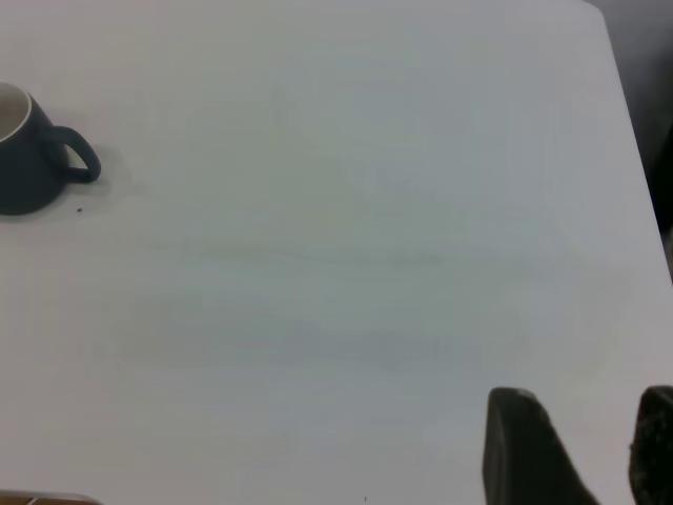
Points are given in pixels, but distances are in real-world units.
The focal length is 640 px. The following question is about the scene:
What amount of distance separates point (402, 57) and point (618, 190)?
0.259 meters

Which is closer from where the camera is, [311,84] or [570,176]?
[570,176]

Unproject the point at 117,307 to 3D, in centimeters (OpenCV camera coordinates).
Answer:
(-17.3, 4.0, 52.2)

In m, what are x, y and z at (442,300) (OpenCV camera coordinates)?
(0.092, 0.035, 0.526)

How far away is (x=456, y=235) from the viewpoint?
0.561 metres

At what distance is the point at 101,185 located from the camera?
0.589m

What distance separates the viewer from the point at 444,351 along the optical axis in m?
0.502

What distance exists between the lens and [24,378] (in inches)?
19.29

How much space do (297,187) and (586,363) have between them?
0.286m

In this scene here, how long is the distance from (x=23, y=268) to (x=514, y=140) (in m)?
0.459

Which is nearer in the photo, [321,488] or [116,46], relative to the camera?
[321,488]

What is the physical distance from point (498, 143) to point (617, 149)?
11.1 cm

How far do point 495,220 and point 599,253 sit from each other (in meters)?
0.090

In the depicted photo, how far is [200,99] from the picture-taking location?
64.8 cm

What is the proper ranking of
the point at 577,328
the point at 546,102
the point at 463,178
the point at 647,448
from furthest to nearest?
the point at 546,102
the point at 463,178
the point at 577,328
the point at 647,448

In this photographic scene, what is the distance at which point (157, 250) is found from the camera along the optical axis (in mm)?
551

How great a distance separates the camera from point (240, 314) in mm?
519

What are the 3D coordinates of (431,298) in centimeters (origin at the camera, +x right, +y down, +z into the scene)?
(8.3, 3.3, 52.7)

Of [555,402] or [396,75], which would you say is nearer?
[555,402]

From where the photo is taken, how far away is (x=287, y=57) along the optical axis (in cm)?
68.2

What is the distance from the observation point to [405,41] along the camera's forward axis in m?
0.696

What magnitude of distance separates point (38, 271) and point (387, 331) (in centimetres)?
29.5

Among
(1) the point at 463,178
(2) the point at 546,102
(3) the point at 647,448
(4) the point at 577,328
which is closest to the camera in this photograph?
(3) the point at 647,448
